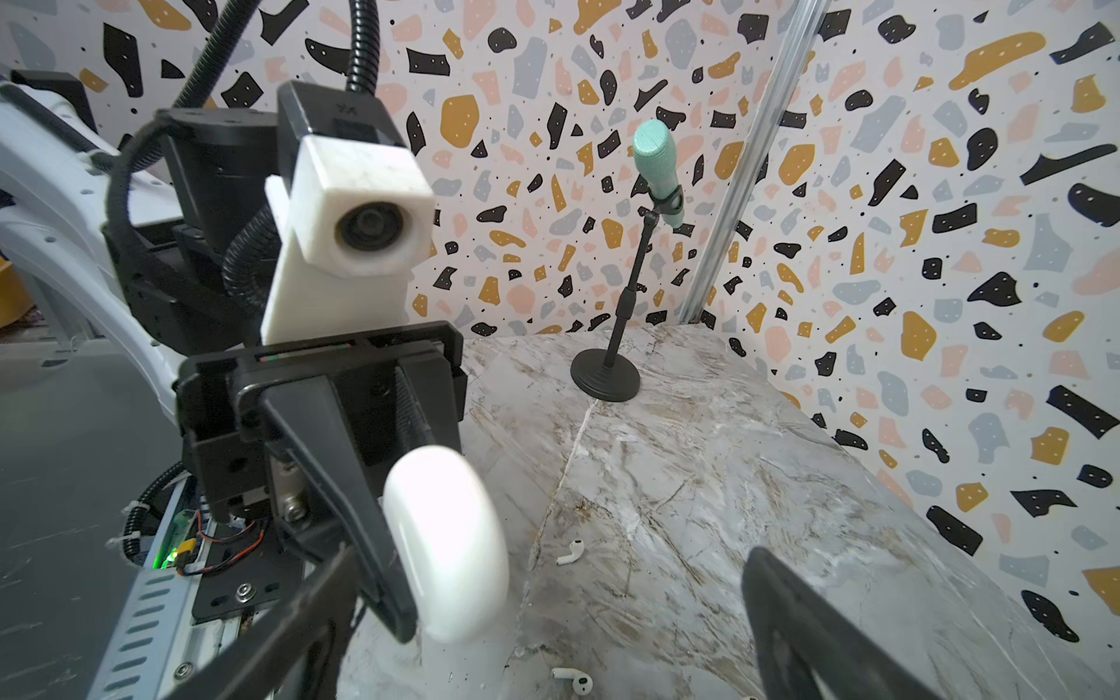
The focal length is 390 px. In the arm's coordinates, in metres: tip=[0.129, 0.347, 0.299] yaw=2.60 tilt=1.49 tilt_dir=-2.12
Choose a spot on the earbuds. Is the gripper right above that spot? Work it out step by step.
Earbuds: pixel (575, 550)
Where the gripper would land: below the image
Gap right in the image ≈ 0.073 m
Gap up in the image ≈ 0.183 m
Image right, in the arm's axes = (cos(yaw), sin(yaw)) = (cos(2.60), sin(2.60)) = (-0.857, 0.516)
Image up, in the arm's axes = (-sin(yaw), cos(yaw)) = (-0.516, -0.857)
Move = gap right · image right + gap up · image up = 0.073 · (-0.857, 0.516) + 0.183 · (-0.516, -0.857) = (-0.157, -0.119) m
New position = tip + move = (0.129, 0.347) + (-0.157, -0.119) = (-0.028, 0.228) m
Length of the move = √((-0.157)² + (-0.119)²) = 0.197 m
Lined up (within 0.02 m)? 0.197 ≥ 0.02, so no
